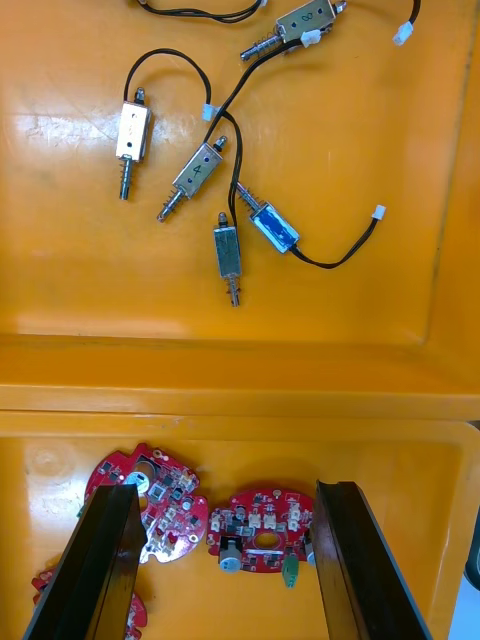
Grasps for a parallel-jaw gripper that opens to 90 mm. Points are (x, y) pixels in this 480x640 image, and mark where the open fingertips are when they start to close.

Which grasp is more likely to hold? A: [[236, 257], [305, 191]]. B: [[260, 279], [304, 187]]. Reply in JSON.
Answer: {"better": "B", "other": "blocked"}

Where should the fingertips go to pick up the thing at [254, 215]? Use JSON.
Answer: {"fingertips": [[257, 170], [277, 266]]}

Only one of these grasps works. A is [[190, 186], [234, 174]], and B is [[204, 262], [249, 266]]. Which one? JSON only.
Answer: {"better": "B", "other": "misses"}

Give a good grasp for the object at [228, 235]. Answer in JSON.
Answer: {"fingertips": [[200, 261], [256, 258]]}

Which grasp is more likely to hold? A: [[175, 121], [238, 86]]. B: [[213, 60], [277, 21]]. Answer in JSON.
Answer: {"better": "A", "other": "misses"}

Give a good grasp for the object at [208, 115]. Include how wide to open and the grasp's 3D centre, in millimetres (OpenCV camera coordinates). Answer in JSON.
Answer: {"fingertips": [[180, 98], [229, 84]], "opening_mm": 29, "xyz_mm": [-15, -125, 223]}

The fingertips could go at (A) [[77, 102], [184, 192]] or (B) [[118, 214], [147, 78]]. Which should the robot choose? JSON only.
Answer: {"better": "B", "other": "blocked"}

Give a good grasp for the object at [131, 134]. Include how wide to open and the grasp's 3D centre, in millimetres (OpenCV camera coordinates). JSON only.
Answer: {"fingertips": [[103, 142], [164, 155]], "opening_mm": 36, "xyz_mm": [-56, -94, 229]}

